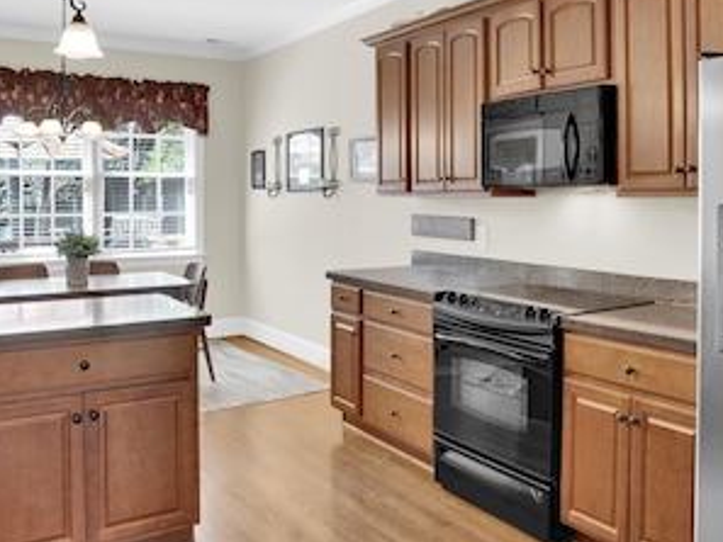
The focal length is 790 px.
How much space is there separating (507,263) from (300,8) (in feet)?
9.18

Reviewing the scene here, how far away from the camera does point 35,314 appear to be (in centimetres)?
303

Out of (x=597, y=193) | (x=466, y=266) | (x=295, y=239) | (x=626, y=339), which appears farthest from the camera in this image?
(x=295, y=239)

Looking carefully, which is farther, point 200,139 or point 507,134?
point 200,139

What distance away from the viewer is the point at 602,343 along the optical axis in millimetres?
2861

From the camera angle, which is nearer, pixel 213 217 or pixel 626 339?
pixel 626 339

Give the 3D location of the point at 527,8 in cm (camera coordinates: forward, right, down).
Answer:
(357, 78, -123)

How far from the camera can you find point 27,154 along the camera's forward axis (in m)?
6.65

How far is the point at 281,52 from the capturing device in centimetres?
676

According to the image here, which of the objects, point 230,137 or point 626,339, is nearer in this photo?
point 626,339

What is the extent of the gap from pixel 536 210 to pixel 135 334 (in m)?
2.17

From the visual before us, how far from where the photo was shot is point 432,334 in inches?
149

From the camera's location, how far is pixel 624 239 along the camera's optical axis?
355cm

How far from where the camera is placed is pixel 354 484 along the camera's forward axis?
384 centimetres

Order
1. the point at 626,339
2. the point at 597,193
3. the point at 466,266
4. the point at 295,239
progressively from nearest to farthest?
1. the point at 626,339
2. the point at 597,193
3. the point at 466,266
4. the point at 295,239

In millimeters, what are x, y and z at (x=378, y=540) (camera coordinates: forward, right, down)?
(3239, 71, 1071)

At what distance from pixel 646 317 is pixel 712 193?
2.84ft

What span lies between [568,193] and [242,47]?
173 inches

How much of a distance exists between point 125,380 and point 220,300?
187 inches

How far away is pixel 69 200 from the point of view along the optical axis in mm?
6878

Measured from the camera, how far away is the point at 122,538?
116 inches

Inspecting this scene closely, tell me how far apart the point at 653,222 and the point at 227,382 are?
3426 millimetres

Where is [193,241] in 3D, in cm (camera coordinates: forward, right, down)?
(747, -158, -29)
